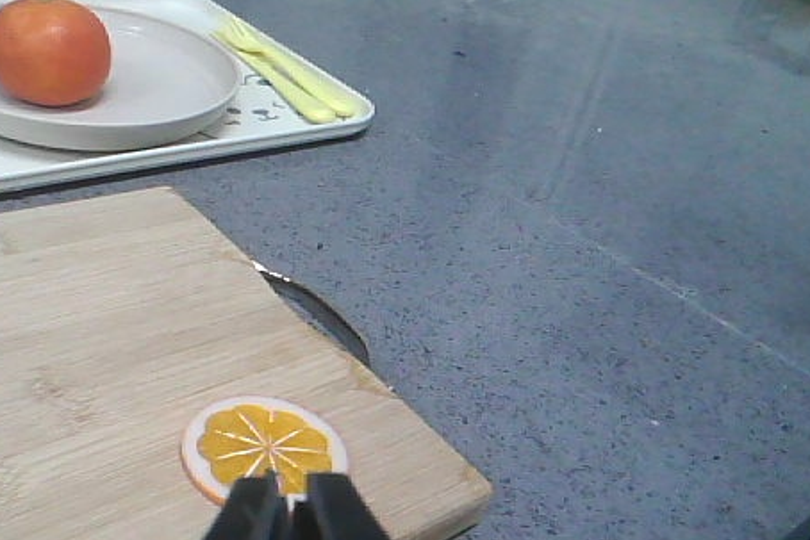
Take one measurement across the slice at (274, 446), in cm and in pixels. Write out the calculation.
Actual size ≈ 5.7 cm
Endpoints: (182, 453), (340, 442)
Size in pixels = √((340 - 182)² + (453 - 442)²) = 158 px
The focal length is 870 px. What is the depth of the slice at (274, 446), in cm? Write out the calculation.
Distance = focal length × actual size / size in pixels = 870 × 5.7 / 158 = 31.4 cm
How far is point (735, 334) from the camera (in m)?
0.454
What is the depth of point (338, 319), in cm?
40.3
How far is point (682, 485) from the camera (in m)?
0.353
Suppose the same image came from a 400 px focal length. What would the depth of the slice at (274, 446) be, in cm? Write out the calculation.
Distance = focal length × actual size / size in pixels = 400 × 5.7 / 158 = 14.4 cm
